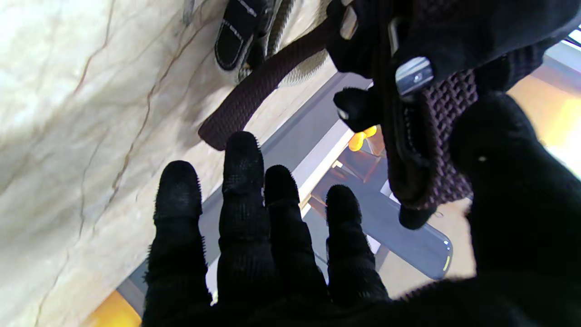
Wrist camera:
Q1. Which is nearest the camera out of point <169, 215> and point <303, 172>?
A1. Going with point <169, 215>.

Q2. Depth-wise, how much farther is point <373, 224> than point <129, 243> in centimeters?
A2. 13.1 cm more distance.

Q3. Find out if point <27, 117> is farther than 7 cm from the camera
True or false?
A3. True.

